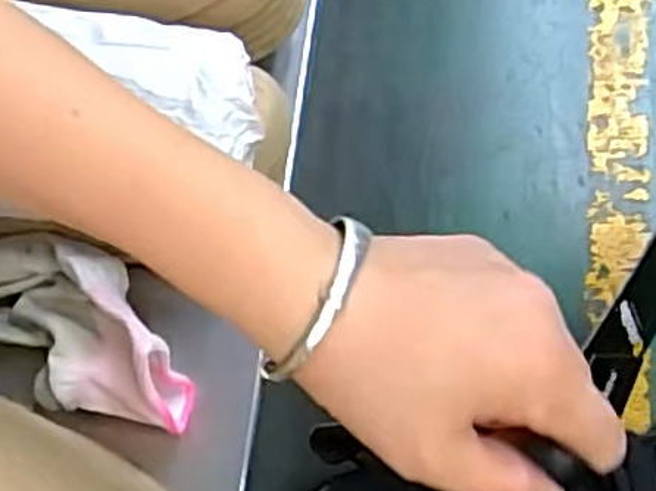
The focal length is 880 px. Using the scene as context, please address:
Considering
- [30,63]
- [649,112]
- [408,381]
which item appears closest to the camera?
[30,63]

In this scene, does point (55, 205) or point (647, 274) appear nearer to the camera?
point (55, 205)

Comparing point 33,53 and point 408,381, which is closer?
point 33,53

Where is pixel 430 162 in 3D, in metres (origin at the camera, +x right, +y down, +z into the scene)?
(0.057, -0.046, 0.486)

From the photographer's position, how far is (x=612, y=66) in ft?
1.65

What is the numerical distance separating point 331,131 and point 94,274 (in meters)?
0.16

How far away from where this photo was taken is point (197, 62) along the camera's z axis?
15.20 inches

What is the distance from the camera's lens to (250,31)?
43.9 cm

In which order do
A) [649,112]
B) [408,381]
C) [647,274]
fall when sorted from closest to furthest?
[408,381] → [647,274] → [649,112]

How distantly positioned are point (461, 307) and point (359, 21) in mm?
297

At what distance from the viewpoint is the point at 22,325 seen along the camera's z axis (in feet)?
1.41

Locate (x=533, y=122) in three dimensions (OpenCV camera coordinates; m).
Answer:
(0.115, -0.069, 0.494)

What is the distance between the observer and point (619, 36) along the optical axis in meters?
0.51

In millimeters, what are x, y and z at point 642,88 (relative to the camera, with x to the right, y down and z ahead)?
(176, -88, 496)

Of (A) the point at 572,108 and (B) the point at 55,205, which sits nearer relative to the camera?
(B) the point at 55,205

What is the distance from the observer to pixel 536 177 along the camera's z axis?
1.582ft

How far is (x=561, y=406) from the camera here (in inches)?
10.56

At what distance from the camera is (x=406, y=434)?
272mm

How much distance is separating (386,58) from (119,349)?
0.754 ft

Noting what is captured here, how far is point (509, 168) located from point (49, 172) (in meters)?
0.30

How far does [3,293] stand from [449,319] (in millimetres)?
257

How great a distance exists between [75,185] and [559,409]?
0.16 metres

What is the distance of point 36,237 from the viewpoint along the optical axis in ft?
1.41
